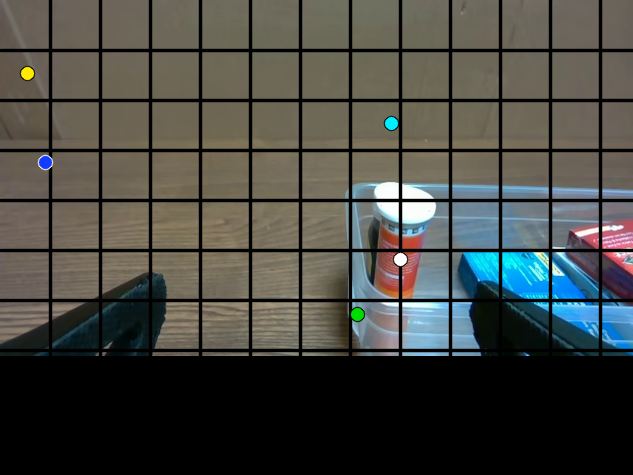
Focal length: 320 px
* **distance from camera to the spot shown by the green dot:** 20.5 cm
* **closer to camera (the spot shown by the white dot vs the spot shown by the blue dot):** the spot shown by the white dot
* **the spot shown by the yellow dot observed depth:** 53.0 cm
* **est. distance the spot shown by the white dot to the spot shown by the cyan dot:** 46.5 cm
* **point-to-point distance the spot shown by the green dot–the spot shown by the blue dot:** 57.4 cm
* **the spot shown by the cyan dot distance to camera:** 61.6 cm
